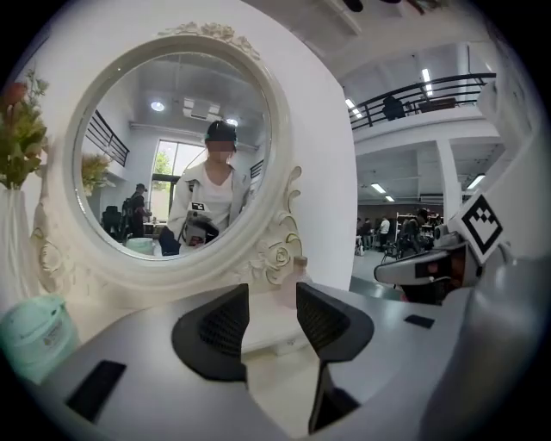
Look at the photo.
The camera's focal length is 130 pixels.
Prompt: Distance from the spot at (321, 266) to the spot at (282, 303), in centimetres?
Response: approximately 21.4 centimetres

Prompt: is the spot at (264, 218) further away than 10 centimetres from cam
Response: yes

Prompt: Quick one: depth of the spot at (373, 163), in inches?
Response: approximately 95.1 inches

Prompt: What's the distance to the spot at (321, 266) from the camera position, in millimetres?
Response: approximately 439 millimetres

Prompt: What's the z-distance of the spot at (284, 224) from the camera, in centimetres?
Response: approximately 30.7 centimetres

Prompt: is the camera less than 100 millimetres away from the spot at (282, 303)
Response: no

